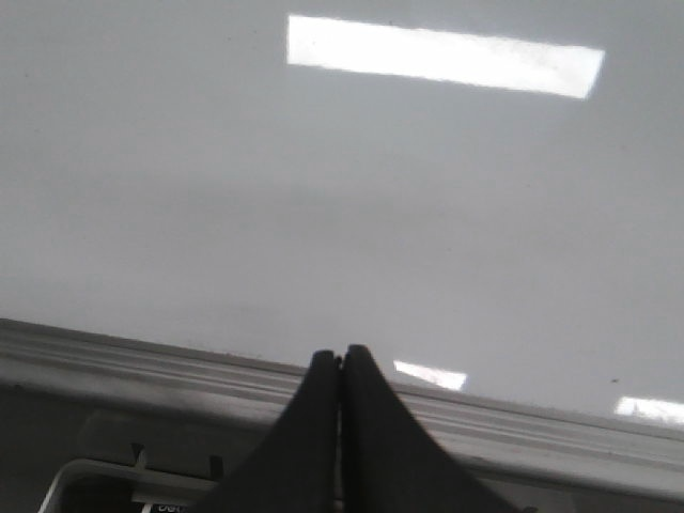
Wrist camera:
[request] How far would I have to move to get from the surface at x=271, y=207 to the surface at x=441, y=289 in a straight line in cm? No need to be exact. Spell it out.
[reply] seven centimetres
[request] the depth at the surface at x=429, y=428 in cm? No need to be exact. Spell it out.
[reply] sixteen centimetres
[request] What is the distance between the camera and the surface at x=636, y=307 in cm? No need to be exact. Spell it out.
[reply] nineteen centimetres
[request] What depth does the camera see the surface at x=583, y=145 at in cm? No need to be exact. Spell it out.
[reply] eighteen centimetres
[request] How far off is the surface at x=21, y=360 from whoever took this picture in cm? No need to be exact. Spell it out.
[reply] sixteen centimetres
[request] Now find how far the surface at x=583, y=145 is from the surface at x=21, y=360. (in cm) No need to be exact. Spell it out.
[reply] twenty centimetres
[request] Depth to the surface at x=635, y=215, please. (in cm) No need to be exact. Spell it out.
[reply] nineteen centimetres
